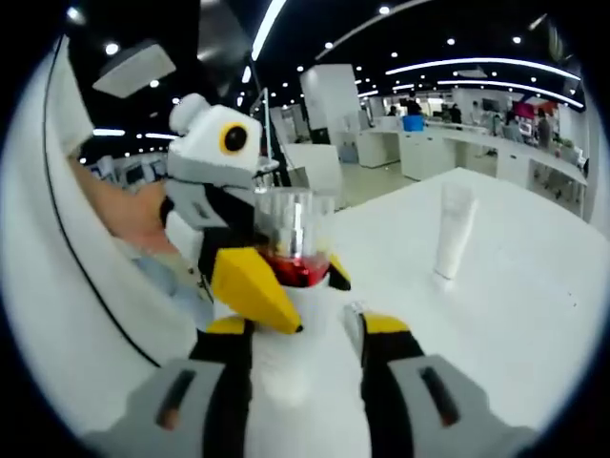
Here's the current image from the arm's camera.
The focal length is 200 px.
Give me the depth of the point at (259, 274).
84 mm
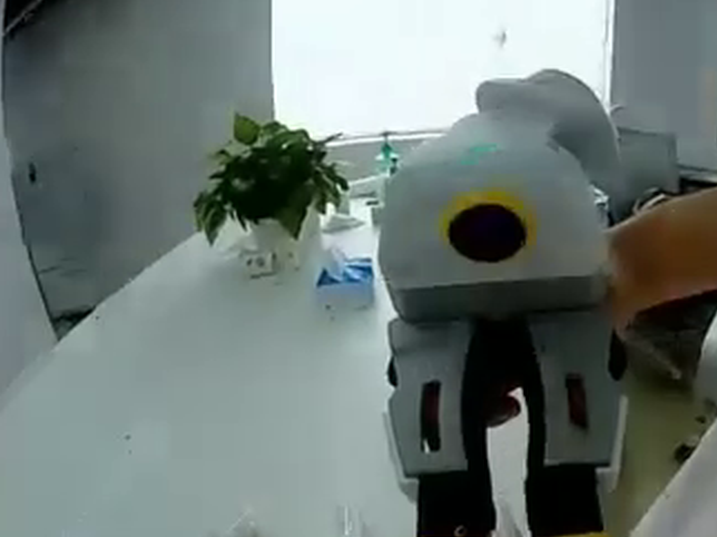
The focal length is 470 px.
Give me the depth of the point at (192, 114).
2538 mm
